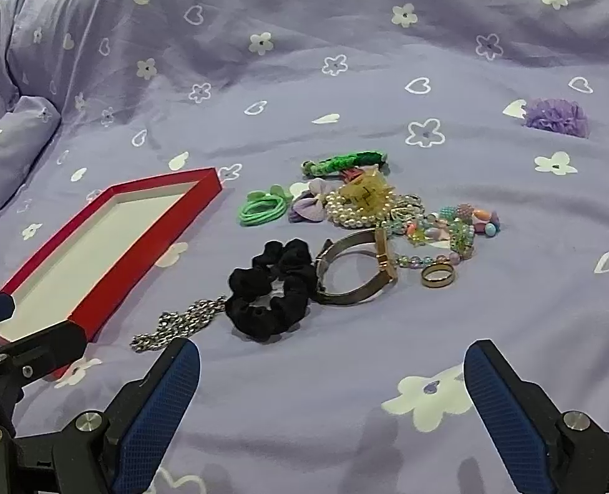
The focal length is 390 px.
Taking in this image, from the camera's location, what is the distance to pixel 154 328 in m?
0.273

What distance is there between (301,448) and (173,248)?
255 mm

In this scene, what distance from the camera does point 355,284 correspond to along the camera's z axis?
260 millimetres

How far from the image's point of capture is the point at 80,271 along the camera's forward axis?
0.390m

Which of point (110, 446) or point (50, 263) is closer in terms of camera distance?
point (110, 446)

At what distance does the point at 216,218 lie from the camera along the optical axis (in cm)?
38.8

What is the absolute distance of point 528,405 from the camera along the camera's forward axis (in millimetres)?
74

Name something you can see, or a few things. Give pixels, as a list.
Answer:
- ring (438,275)

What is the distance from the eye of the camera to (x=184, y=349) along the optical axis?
0.352 feet

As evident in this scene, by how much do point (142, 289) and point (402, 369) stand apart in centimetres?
23.5

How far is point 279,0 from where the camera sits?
22.34 inches

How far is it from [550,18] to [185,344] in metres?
0.603

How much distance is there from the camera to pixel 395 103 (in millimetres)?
472

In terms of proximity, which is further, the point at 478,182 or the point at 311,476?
the point at 478,182

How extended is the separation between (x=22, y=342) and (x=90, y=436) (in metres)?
0.090

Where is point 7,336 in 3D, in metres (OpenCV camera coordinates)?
(-0.332, 0.100, 0.324)

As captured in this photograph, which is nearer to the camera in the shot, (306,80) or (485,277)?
(485,277)

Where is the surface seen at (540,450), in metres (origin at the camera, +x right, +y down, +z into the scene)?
(0.049, 0.044, 0.062)
